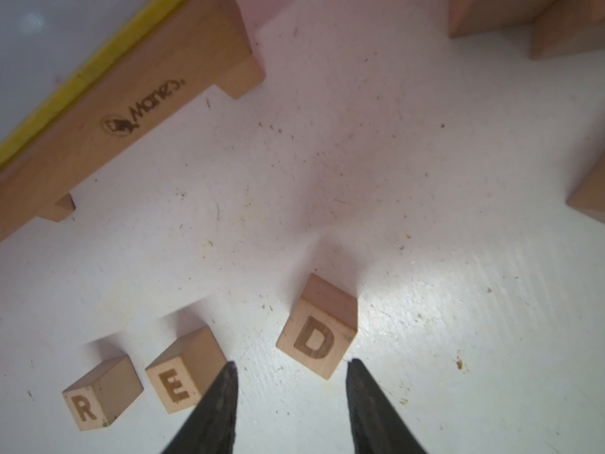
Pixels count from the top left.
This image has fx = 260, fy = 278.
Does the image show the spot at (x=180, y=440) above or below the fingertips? The spot at (x=180, y=440) appears below the fingertips in the image.
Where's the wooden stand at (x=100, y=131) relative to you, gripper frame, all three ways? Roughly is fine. Getting the fingertips onto the wooden stand at (x=100, y=131) requires moving 8cm left, 7cm up and 4cm forward.
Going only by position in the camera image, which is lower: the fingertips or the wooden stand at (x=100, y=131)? The fingertips are lower in the camera image.
